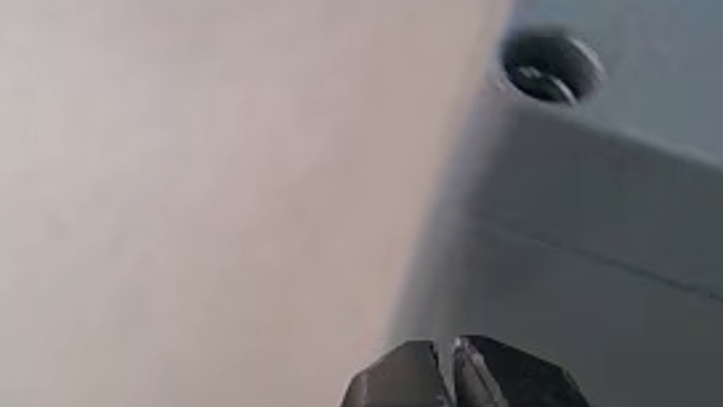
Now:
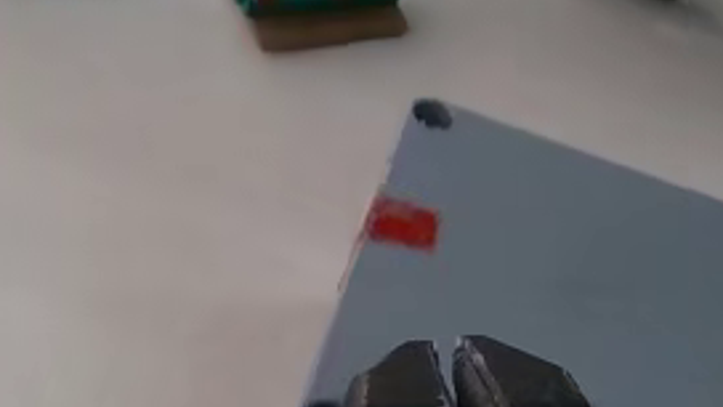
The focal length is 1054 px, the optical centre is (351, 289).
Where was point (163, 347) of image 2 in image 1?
[258, 47]
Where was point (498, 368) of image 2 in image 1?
on the gripper
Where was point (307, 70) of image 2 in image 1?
out of view
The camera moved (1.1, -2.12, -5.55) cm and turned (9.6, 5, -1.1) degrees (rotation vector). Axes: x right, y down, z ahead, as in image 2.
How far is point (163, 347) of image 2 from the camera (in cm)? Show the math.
Match in image 1: (258, 47)
Lens distortion: small
Corrected for the turn = (258, 47) rotated by (-9.6, -5, 1.1) degrees = (170, 223)
Parallax in y = 223 - 347 = -124 px
Pixels from centre = 223 - 289 = -66 px
Depth = (focal length · move down - pixels from centre · move ahead) / parallax = (1054 · (-2.12) - (-66) · (-5.55)) / (-124) = (-2234.48 - 366.3) / (-124) = -2600.78 / (-124) = 21.0 cm
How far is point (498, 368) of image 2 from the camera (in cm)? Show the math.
Match in image 1: it moves with the camera, so can't triangulate
Depth ≈ 8.3 cm
